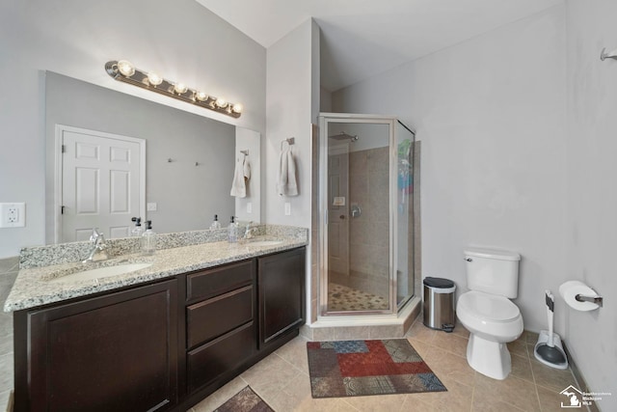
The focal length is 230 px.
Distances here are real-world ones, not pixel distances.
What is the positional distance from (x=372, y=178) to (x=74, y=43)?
245 cm

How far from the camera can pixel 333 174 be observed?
7.55 ft

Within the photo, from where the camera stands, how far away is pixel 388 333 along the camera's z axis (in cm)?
211

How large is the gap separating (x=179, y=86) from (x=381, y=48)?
204 cm

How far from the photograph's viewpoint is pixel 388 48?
248 centimetres

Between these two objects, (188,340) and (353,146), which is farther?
(353,146)

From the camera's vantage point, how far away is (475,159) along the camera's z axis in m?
2.27

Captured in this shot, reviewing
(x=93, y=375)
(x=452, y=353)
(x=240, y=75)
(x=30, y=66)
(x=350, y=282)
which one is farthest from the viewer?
(x=350, y=282)

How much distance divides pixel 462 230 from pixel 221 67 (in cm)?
276

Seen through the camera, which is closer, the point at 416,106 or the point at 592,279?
the point at 592,279

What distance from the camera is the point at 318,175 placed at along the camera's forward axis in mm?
2164

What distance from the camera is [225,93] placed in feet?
6.97

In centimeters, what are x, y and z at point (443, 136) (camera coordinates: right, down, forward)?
(141, -72, 245)

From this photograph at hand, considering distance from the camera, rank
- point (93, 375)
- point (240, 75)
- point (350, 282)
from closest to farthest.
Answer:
point (93, 375) → point (240, 75) → point (350, 282)

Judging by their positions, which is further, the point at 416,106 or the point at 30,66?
the point at 416,106

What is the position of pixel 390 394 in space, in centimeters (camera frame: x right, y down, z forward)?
(52, 120, 149)

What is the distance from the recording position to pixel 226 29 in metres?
2.12

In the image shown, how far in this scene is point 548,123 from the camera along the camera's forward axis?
195 cm

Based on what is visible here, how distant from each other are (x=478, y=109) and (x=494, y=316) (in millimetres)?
1841

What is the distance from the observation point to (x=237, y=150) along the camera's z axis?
7.32 ft

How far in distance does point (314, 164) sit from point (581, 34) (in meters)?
2.03

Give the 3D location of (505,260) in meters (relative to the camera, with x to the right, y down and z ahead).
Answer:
(1.69, 0.46, 2.01)

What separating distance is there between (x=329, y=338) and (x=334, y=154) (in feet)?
5.52
